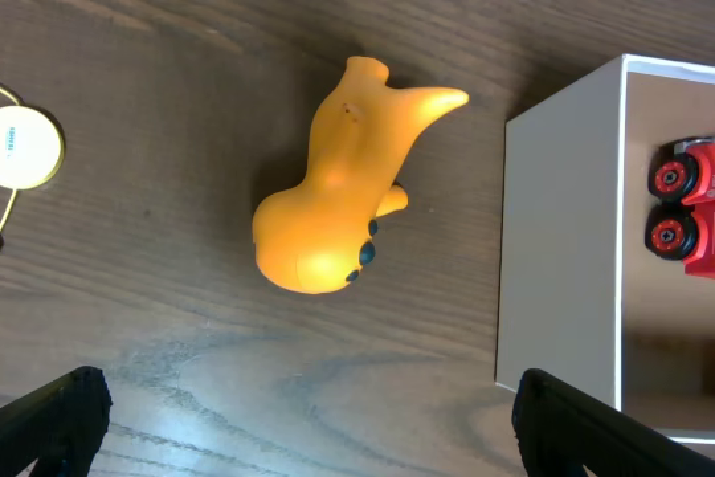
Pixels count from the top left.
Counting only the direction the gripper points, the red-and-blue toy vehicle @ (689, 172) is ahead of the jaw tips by 21.1cm.
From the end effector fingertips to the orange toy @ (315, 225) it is 13.4cm.
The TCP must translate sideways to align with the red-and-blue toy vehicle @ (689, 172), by 26.2cm to the right.
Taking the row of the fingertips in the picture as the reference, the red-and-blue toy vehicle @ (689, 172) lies above it.
